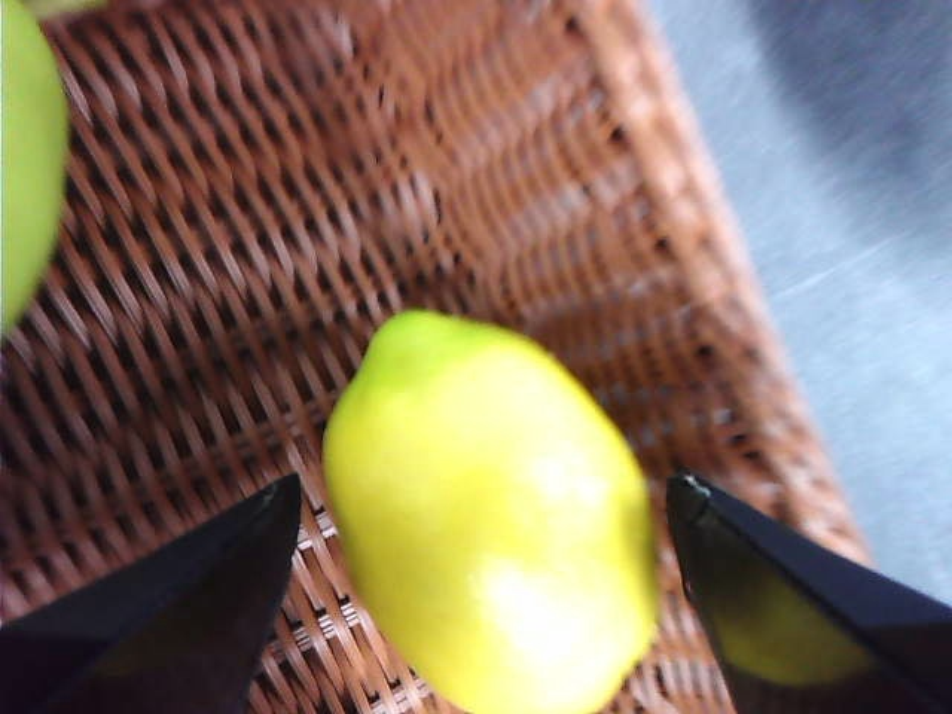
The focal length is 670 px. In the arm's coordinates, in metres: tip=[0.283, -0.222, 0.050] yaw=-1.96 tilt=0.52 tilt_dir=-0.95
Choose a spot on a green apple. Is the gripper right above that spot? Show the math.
Green apple: pixel (34, 100)
Where the gripper would land: (487, 494)
Gap right in the picture ~ -0.074 m
Gap up in the picture ~ 0.062 m
Picture right, in the arm's axes = (cos(yaw), sin(yaw)) = (cos(-1.96), sin(-1.96)) = (-0.379, -0.925)
Picture up, in the arm's axes = (-sin(yaw), cos(yaw)) = (0.925, -0.379)
Move = gap right * picture right + gap up * picture up = -0.074 * (-0.379, -0.925) + 0.062 * (0.925, -0.379) = (0.085, 0.045) m
Goal = tip + move = (0.283, -0.222) + (0.085, 0.045) = (0.368, -0.177) m
Distance to move = sqrt(0.085**2 + 0.045**2) = 0.096 m
Lined up (within 0.02 m)? 0.096 >= 0.02, so no
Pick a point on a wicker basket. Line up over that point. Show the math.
Wicker basket: pixel (295, 170)
Where the gripper would land: (487, 494)
Gap right in the picture ~ -0.036 m
Gap up in the picture ~ 0.070 m
Picture right, in the arm's axes = (cos(yaw), sin(yaw)) = (cos(-1.96), sin(-1.96)) = (-0.379, -0.925)
Picture up, in the arm's axes = (-sin(yaw), cos(yaw)) = (0.925, -0.379)
Move = gap right * picture right + gap up * picture up = -0.036 * (-0.379, -0.925) + 0.070 * (0.925, -0.379) = (0.078, 0.007) m
Goal = tip + move = (0.283, -0.222) + (0.078, 0.007) = (0.361, -0.215) m
Distance to move = sqrt(0.078**2 + 0.007**2) = 0.078 m
Lined up to begin with (within 0.02 m)? 0.078 >= 0.02, so no
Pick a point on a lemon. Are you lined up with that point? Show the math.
Lemon: pixel (491, 506)
Where the gripper would land: (487, 494)
Gap right in the picture ~ -0.006 m
Gap up in the picture ~ 0.001 m
Picture right, in the arm's axes = (cos(yaw), sin(yaw)) = (cos(-1.96), sin(-1.96)) = (-0.379, -0.925)
Picture up, in the arm's axes = (-sin(yaw), cos(yaw)) = (0.925, -0.379)
Move = gap right * picture right + gap up * picture up = -0.006 * (-0.379, -0.925) + 0.001 * (0.925, -0.379) = (0.003, 0.005) m
Goal = tip + move = (0.283, -0.222) + (0.003, 0.005) = (0.286, -0.217) m
Distance to move = sqrt(0.003**2 + 0.005**2) = 0.006 m
Lined up (within 0.02 m)? 0.006 < 0.02, so yes
